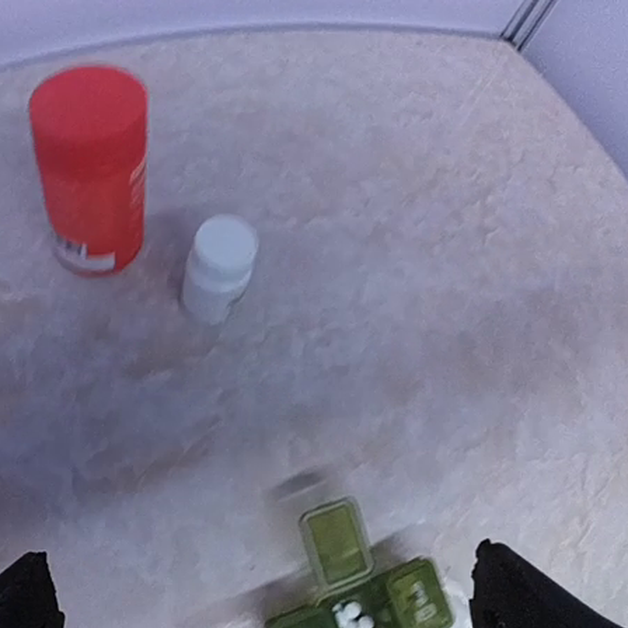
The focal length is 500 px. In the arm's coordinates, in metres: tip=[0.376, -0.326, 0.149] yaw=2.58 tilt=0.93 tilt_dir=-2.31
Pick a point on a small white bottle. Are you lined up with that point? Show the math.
Small white bottle: pixel (223, 251)
Going straight down, the gripper lands at: (197, 571)
Gap right in the image ≈ 0.001 m
Gap up in the image ≈ 0.137 m
Image right, in the arm's axes = (cos(yaw), sin(yaw)) = (cos(2.58), sin(2.58)) = (-0.846, 0.533)
Image up, in the arm's axes = (-sin(yaw), cos(yaw)) = (-0.533, -0.846)
Move = gap right × image right + gap up × image up = 0.001 × (-0.846, 0.533) + 0.137 × (-0.533, -0.846) = (-0.074, -0.115) m
Target = tip + move = (0.376, -0.326) + (-0.074, -0.115) = (0.302, -0.441) m
Distance to move = √((-0.074)² + (-0.115)²) = 0.137 m
Lined up (within 0.02 m)? 0.137 ≥ 0.02, so no
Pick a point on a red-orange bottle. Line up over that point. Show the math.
Red-orange bottle: pixel (86, 111)
Going straight down, the gripper lands at: (197, 571)
Gap right in the image ≈ -0.064 m
Gap up in the image ≈ 0.166 m
Image right, in the arm's axes = (cos(yaw), sin(yaw)) = (cos(2.58), sin(2.58)) = (-0.846, 0.533)
Image up, in the arm's axes = (-sin(yaw), cos(yaw)) = (-0.533, -0.846)
Move = gap right × image right + gap up × image up = -0.064 × (-0.846, 0.533) + 0.166 × (-0.533, -0.846) = (-0.034, -0.175) m
Target = tip + move = (0.376, -0.326) + (-0.034, -0.175) = (0.342, -0.501) m
Distance to move = √((-0.034)² + (-0.175)²) = 0.178 m
Lined up already (within 0.02 m)? 0.178 ≥ 0.02, so no
